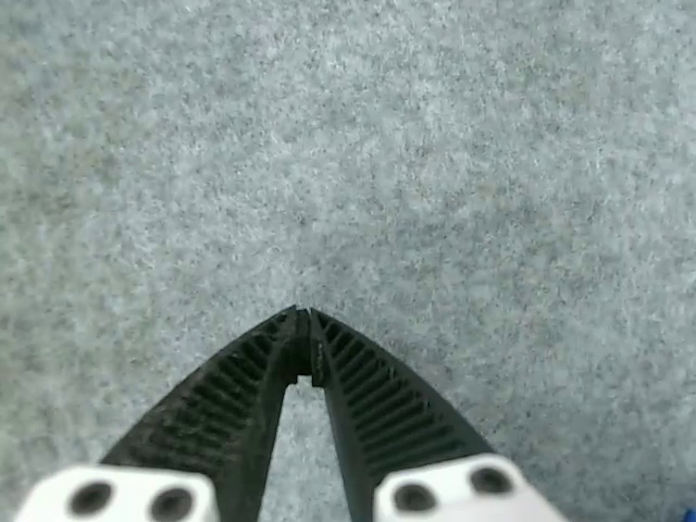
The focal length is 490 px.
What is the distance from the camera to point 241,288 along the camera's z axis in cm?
14.3

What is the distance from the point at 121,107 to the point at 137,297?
55mm

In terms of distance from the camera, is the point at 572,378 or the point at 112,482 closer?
the point at 112,482

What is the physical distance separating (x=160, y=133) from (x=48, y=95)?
34 millimetres

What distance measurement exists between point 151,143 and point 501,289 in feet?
0.36

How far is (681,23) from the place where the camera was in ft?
0.49

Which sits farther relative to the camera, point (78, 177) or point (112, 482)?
point (78, 177)

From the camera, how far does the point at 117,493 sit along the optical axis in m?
0.07

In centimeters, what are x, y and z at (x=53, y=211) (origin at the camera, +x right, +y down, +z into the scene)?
(-8.3, -1.3, 14.2)

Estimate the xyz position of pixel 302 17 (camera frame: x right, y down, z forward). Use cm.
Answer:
(-1.1, -7.0, 14.5)

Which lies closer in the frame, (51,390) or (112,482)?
(112,482)

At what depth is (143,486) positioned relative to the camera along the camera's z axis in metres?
0.07

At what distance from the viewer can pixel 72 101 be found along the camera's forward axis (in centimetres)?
14.3

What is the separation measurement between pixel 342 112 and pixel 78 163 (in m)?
0.08

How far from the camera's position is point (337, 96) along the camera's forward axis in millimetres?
145

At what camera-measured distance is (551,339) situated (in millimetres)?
145

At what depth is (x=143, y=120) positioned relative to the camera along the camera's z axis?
14.3 centimetres

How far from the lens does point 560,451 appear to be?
0.475ft

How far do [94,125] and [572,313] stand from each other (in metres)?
0.15

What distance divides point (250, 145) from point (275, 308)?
0.158 ft

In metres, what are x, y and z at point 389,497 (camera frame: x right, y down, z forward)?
(0.007, 0.036, 0.073)
